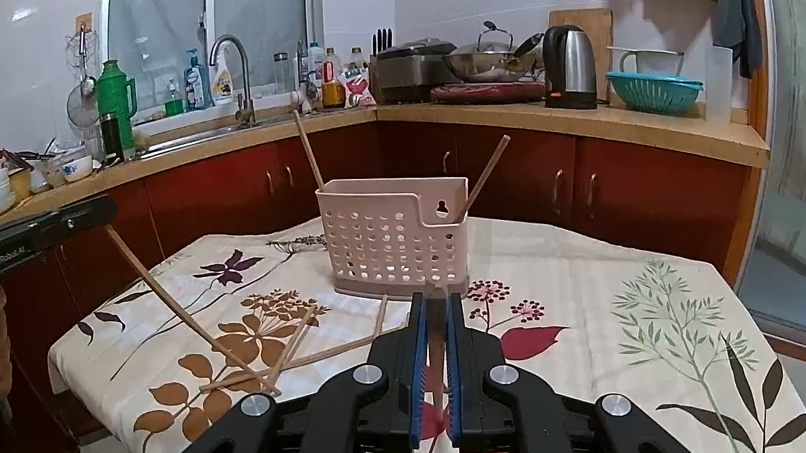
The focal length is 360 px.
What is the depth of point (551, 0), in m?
1.162
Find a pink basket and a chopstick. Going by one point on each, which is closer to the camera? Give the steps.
Pink basket: pixel (393, 241), depth ≈ 43.6 cm
Chopstick: pixel (493, 161), depth ≈ 35.0 cm
Compare the depths: 35.0 < 43.6
Answer: chopstick
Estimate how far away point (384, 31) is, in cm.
143.5
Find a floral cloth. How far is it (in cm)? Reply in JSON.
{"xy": [597, 317], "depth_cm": 39.6}
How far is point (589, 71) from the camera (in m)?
0.844
